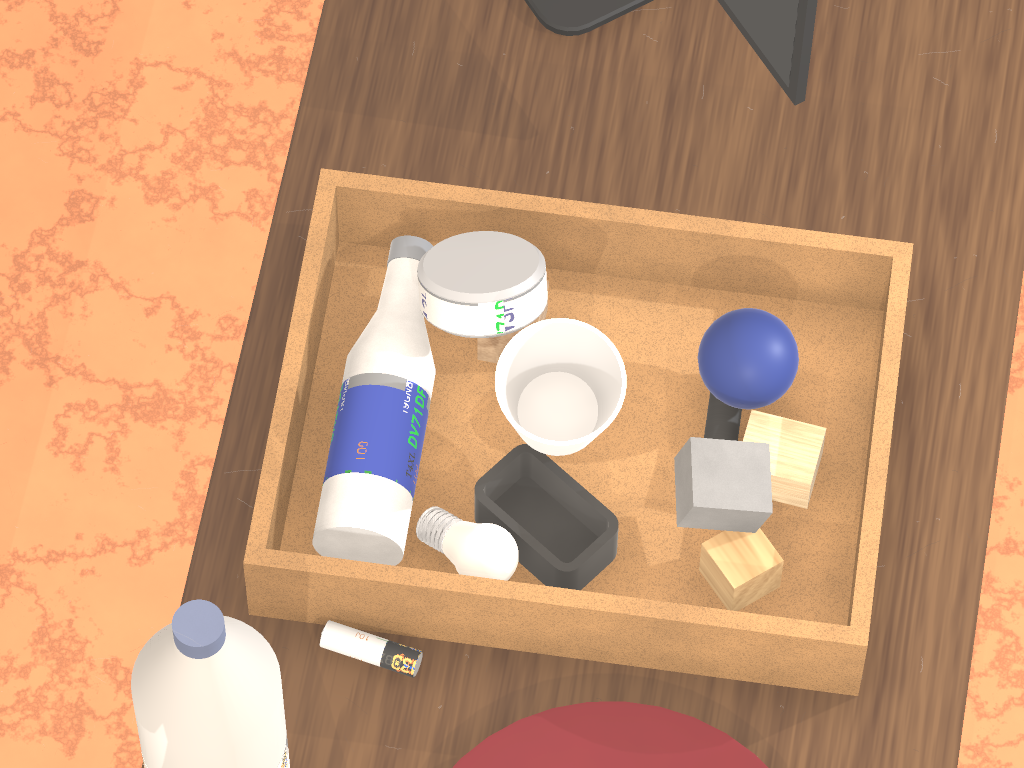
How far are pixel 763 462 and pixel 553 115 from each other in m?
0.35

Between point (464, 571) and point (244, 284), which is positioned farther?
point (244, 284)

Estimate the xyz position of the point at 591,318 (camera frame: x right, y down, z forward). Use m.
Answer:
(0.054, -0.044, 2.814)

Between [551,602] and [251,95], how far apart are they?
1.35m

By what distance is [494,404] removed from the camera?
9.124ft

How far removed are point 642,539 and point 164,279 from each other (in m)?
1.15

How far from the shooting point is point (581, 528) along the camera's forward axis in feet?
8.97

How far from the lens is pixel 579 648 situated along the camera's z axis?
8.791 feet

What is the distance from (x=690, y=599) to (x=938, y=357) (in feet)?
0.83

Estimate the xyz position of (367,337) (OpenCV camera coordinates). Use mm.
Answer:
(-96, -31, 2746)

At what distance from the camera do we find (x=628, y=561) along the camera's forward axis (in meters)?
2.73

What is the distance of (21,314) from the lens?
377.4 cm

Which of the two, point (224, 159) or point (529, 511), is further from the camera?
point (224, 159)

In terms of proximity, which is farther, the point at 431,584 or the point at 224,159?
the point at 224,159

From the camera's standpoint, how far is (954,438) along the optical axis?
2.77 meters

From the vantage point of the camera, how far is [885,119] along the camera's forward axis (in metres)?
2.90

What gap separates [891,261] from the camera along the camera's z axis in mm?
2761

